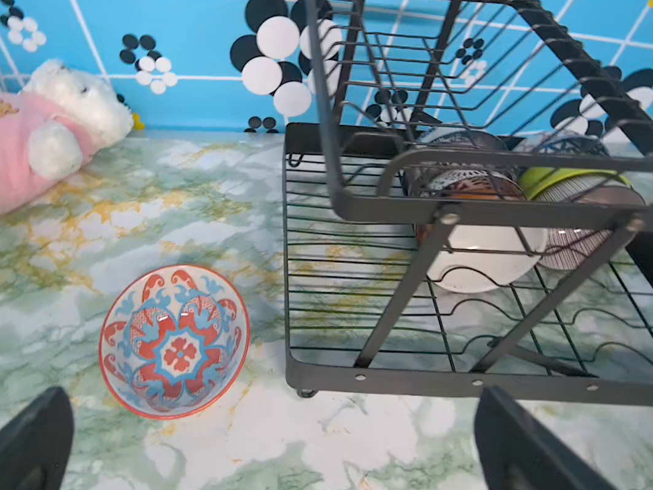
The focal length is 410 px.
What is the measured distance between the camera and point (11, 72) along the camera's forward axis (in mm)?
468

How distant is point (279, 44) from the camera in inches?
20.00

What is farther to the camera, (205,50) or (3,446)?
(205,50)

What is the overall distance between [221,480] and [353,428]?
0.385 ft

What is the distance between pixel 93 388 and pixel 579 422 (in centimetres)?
43.7

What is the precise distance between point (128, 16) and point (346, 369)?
1.448 ft

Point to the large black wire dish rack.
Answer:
[538, 382]

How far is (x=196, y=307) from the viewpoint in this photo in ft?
1.342

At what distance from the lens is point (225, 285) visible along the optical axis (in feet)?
1.335

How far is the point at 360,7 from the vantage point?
1.259ft

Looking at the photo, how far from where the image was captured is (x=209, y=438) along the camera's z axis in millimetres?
365

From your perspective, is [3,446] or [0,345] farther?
[0,345]

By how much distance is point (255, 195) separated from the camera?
520 millimetres

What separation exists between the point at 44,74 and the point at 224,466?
1.436ft

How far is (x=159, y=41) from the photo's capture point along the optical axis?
18.68 inches

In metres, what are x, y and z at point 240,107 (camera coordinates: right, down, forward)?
(-0.125, -0.189, 0.572)

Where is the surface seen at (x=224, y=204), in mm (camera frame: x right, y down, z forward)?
(-127, -49, 502)

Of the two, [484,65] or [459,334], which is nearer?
[459,334]
